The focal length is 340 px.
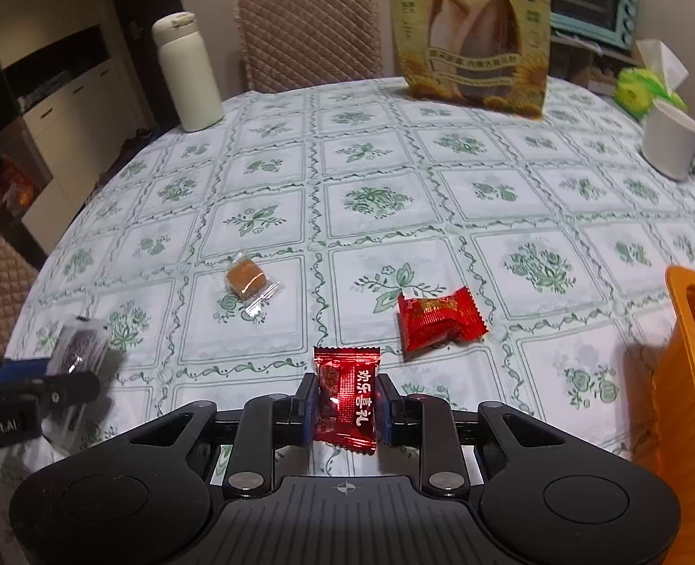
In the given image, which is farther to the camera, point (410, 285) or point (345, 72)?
point (345, 72)

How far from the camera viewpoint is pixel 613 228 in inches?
8.87

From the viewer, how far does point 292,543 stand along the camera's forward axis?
1.58 inches

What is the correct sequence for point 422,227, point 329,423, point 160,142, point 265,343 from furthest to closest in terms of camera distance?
1. point 160,142
2. point 422,227
3. point 265,343
4. point 329,423

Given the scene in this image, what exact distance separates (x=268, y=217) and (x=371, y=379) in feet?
0.579

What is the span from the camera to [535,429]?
0.233 ft

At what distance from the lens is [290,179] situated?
12.01 inches

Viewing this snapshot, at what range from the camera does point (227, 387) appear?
0.584ft

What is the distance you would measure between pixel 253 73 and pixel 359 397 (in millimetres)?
1094

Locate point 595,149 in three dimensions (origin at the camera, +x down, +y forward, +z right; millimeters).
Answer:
(-166, 312, 300)

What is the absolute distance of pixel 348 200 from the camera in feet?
0.893

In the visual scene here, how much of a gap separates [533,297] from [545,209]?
0.099m

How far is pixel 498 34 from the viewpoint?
29.3cm

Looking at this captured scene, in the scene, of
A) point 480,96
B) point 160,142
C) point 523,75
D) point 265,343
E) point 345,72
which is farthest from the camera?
point 345,72

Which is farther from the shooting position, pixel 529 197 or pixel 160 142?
pixel 160 142

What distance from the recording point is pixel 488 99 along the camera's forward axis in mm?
370

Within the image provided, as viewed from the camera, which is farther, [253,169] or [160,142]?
[160,142]

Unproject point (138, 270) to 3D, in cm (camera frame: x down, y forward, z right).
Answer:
(-1.2, 25.1, -17.6)

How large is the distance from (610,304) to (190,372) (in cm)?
27.6

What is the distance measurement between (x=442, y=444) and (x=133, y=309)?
0.795 ft

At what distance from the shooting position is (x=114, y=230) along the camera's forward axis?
29.9 cm

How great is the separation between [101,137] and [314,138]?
2543 mm

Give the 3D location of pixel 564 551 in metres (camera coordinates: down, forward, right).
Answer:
(0.040, 0.032, 0.033)
